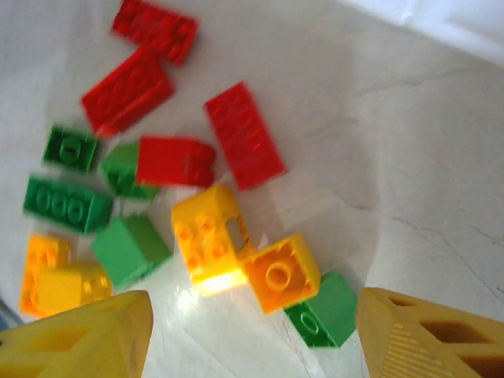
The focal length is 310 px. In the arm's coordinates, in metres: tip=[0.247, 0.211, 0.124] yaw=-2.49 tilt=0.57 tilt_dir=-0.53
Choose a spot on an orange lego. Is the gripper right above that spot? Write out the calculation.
Orange lego: at (282, 272)
Going straight down, the gripper lands at: (286, 264)
Error right in the picture ≈ -0.002 m
Error up in the picture ≈ -0.005 m
Picture right, in the arm's axes = (cos(yaw), sin(yaw)) = (cos(-2.49), sin(-2.49)) = (-0.795, -0.606)
Picture up, in the arm's axes = (-sin(yaw), cos(yaw)) = (0.606, -0.795)
Move = error right × picture right + error up × picture up = -0.002 × (-0.795, -0.606) + (-0.005) × (0.606, -0.795) = (-0.001, 0.005) m
Target = tip + move = (0.247, 0.211) + (-0.001, 0.005) = (0.246, 0.216) m
Distance to move = √((-0.001)² + 0.005²) = 0.005 m
Lined up (within 0.02 m)? 0.005 < 0.02, so yes
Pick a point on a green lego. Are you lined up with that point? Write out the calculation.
Green lego: at (323, 319)
Going straight down, the gripper lands at: (286, 264)
Error right in the picture ≈ 0.018 m
Error up in the picture ≈ -0.031 m
Picture right, in the arm's axes = (cos(yaw), sin(yaw)) = (cos(-2.49), sin(-2.49)) = (-0.795, -0.606)
Picture up, in the arm's axes = (-sin(yaw), cos(yaw)) = (0.606, -0.795)
Move = error right × picture right + error up × picture up = 0.018 × (-0.795, -0.606) + (-0.031) × (0.606, -0.795) = (-0.033, 0.014) m
Target = tip + move = (0.247, 0.211) + (-0.033, 0.014) = (0.214, 0.225) m
Distance to move = √((-0.033)² + 0.014²) = 0.036 m
Lined up (within 0.02 m)? 0.036 ≥ 0.02, so no
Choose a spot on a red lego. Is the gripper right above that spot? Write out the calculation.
Red lego: at (254, 161)
Going straight down, the gripper lands at: (286, 264)
Error right in the picture ≈ -0.020 m
Error up in the picture ≈ 0.059 m
Picture right, in the arm's axes = (cos(yaw), sin(yaw)) = (cos(-2.49), sin(-2.49)) = (-0.795, -0.606)
Picture up, in the arm's axes = (-sin(yaw), cos(yaw)) = (0.606, -0.795)
Move = error right × picture right + error up × picture up = -0.020 × (-0.795, -0.606) + 0.059 × (0.606, -0.795) = (0.052, -0.035) m
Target = tip + move = (0.247, 0.211) + (0.052, -0.035) = (0.299, 0.176) m
Distance to move = √(0.052² + (-0.035)²) = 0.063 m
Lined up (within 0.02 m)? 0.063 ≥ 0.02, so no
